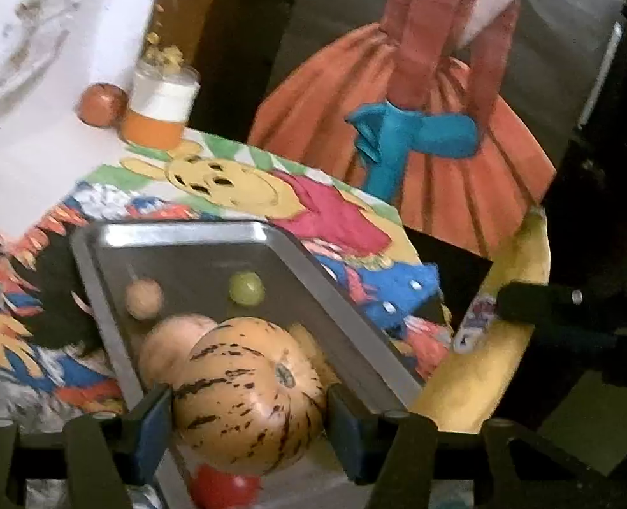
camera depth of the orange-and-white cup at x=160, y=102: 20.9 inches
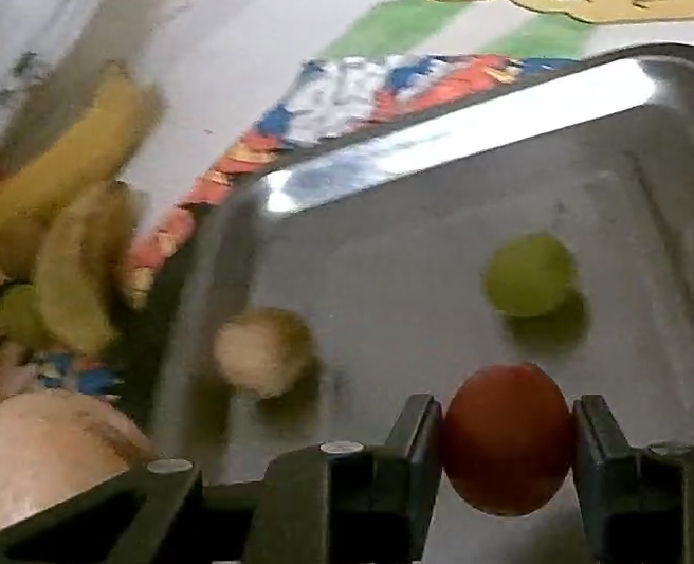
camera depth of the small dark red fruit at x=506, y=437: 5.0 inches
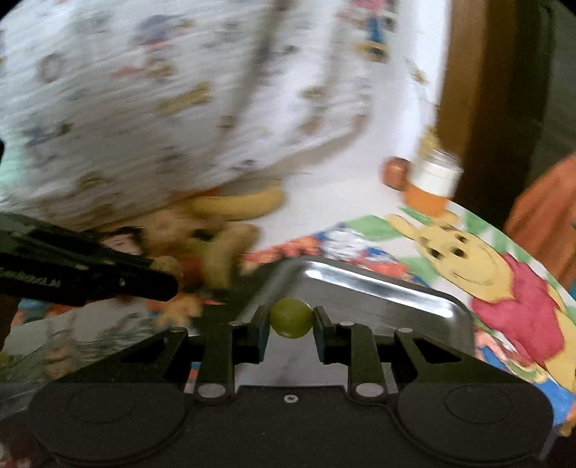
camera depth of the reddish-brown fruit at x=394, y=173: 18.0 inches
